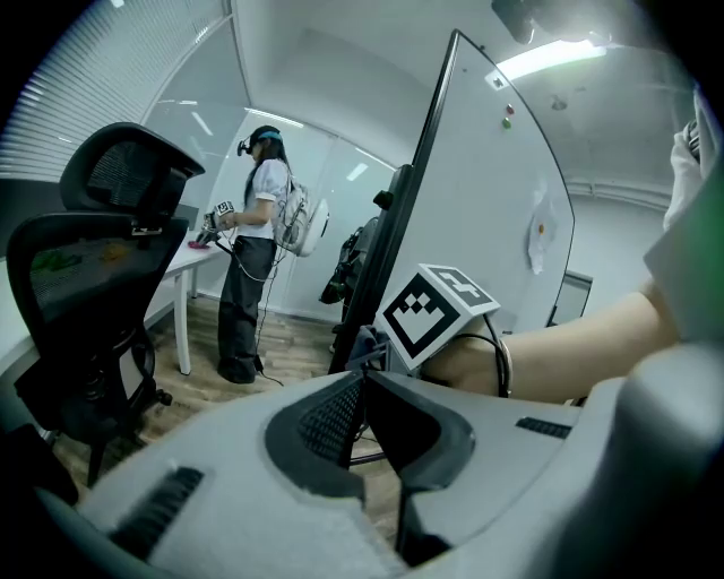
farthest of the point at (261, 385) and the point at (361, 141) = point at (361, 141)
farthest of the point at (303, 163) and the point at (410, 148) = point at (410, 148)
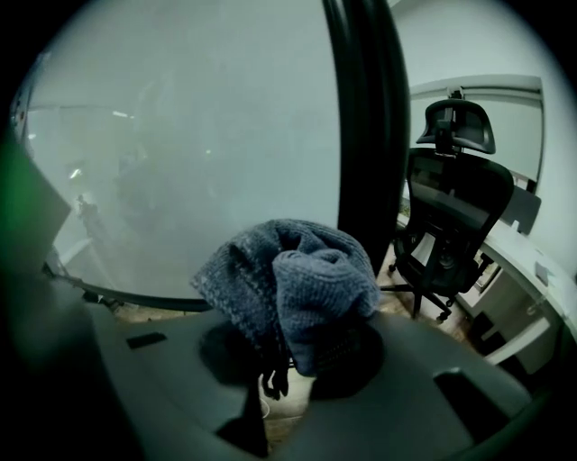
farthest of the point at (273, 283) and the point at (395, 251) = point at (395, 251)
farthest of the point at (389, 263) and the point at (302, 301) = point at (389, 263)
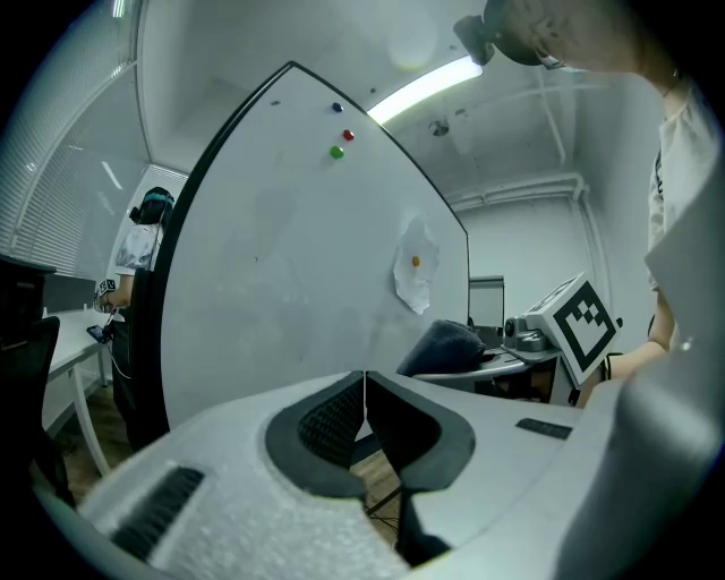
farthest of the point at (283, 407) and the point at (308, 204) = point at (308, 204)
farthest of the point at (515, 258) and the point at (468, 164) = point at (468, 164)
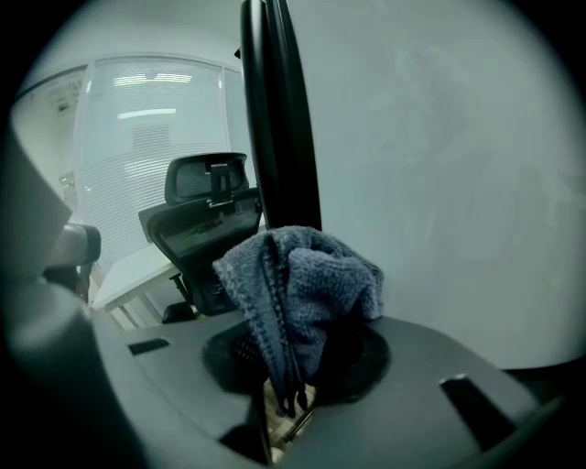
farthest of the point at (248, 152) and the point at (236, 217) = point at (248, 152)
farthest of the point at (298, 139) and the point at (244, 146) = point at (244, 146)
